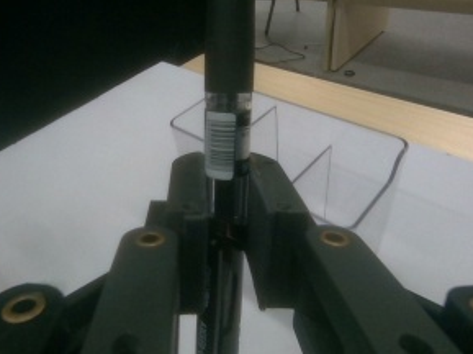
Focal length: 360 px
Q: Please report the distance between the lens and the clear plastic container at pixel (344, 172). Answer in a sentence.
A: From the lens, the clear plastic container at pixel (344, 172) is about 0.224 metres away.
